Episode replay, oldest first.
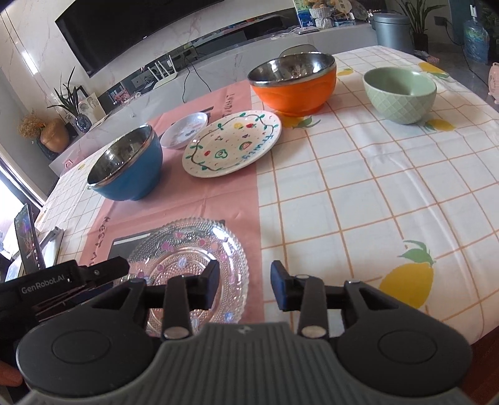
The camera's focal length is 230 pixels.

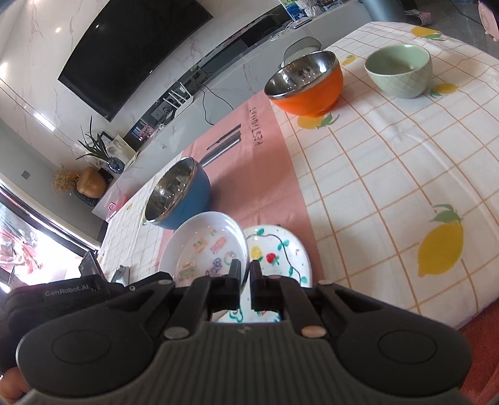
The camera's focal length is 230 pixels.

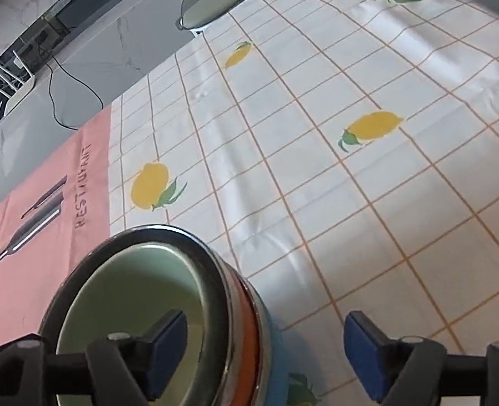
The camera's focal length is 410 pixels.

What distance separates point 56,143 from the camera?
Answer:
1.571 metres
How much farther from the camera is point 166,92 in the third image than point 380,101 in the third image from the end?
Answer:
0.283 metres
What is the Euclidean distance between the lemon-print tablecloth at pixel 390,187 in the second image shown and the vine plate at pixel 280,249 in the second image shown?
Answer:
0.120 metres
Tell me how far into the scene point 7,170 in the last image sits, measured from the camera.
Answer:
1.580 metres
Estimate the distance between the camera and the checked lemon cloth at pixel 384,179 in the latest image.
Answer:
0.252 metres
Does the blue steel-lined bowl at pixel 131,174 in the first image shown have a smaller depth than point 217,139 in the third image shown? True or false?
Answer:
True
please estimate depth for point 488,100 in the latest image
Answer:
0.239 metres
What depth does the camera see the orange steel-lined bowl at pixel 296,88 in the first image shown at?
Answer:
0.235 metres
